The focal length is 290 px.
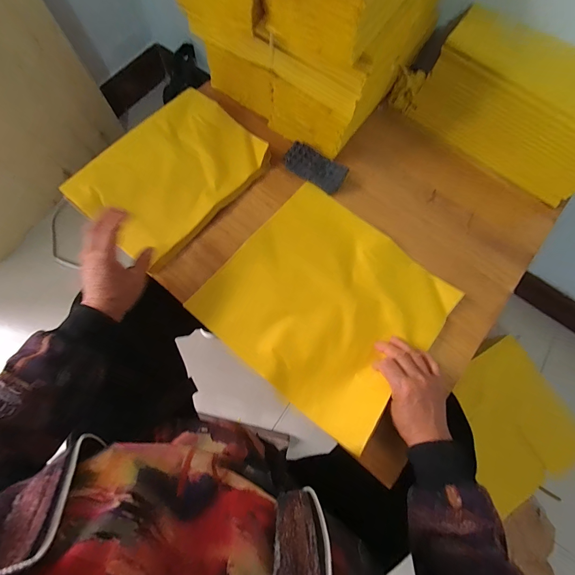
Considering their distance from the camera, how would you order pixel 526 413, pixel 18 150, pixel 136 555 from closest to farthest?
pixel 136 555, pixel 526 413, pixel 18 150

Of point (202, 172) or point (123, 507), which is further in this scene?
point (202, 172)

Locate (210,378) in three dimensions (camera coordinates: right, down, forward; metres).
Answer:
(-0.227, 0.268, 0.844)

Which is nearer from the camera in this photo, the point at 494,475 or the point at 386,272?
the point at 386,272

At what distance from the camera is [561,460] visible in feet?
2.134

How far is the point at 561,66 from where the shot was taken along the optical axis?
1.457ft

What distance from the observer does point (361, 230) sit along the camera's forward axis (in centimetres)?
46.7

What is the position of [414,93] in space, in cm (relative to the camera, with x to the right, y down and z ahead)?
(23.3, -35.5, 52.8)

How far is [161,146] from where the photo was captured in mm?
498

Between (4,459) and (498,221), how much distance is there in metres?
0.729

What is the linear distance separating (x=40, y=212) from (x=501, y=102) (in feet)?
4.124

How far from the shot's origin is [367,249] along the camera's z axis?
0.461 meters

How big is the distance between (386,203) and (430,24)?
1.046 feet

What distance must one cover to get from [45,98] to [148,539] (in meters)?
1.058

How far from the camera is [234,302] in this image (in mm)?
430

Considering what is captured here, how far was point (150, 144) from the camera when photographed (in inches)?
19.42

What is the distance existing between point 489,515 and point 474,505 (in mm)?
14

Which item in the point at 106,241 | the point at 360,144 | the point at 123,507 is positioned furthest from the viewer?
the point at 360,144

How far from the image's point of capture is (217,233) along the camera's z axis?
1.549ft

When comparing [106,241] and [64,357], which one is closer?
[64,357]

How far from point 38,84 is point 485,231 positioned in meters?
1.100

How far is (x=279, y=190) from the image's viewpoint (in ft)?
1.638

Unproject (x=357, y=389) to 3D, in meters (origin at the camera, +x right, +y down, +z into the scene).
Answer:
(0.099, 0.145, 0.410)
